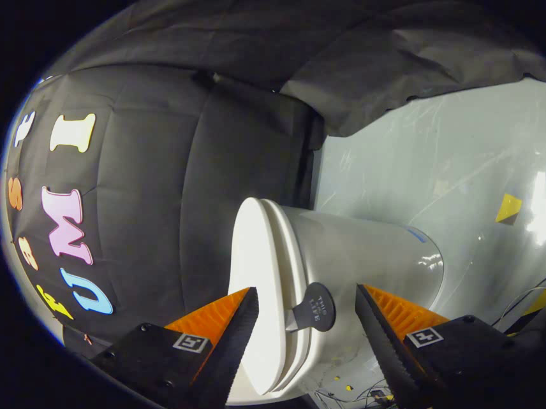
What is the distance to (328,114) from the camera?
0.637m

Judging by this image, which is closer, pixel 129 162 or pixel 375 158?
pixel 375 158

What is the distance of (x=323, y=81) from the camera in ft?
1.670

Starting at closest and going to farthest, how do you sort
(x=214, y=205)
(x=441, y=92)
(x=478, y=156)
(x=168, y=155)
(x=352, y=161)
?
(x=478, y=156)
(x=441, y=92)
(x=352, y=161)
(x=168, y=155)
(x=214, y=205)

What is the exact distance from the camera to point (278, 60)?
0.480 m

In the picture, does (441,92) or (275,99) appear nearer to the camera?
(441,92)

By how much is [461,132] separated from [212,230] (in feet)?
2.574

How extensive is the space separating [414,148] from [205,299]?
0.967m

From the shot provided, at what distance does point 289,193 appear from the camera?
802 mm

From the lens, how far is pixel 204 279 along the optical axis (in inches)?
30.62

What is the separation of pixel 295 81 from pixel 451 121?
51.0cm

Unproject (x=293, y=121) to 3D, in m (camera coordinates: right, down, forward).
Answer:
(0.070, -0.367, 0.744)

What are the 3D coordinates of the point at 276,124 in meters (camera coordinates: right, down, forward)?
(0.004, -0.339, 0.723)

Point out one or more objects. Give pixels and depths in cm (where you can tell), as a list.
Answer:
- white toilet (364,257)
- glossy pale floor (467,179): 22.0 cm
- yellow marker (508,208)

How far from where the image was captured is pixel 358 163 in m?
0.508

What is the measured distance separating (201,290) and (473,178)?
96.4 cm

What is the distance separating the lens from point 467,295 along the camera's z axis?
0.583 feet

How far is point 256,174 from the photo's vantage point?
74.0 cm
